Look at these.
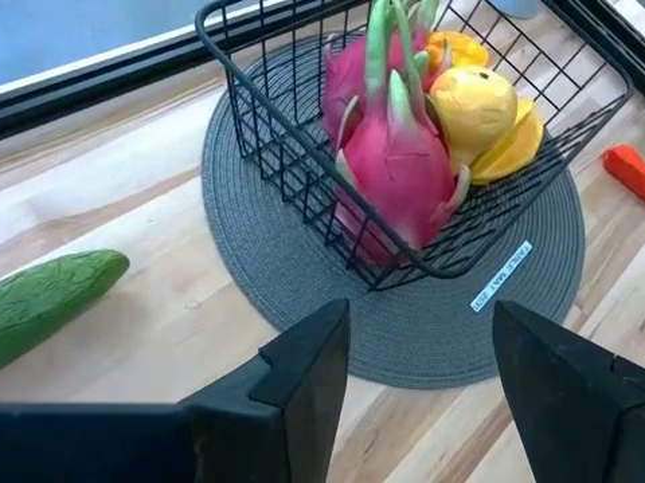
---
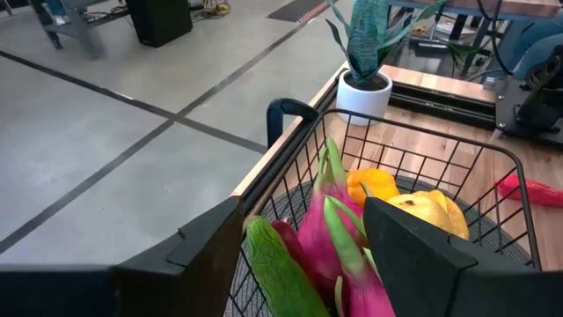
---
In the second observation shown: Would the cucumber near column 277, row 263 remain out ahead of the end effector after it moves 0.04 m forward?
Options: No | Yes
Yes
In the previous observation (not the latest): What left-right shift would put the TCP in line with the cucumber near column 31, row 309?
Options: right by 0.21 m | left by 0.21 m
left by 0.21 m
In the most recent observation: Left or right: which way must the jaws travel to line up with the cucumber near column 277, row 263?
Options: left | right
left
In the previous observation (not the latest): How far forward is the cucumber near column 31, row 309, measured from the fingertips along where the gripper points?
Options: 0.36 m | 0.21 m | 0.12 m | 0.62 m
0.12 m
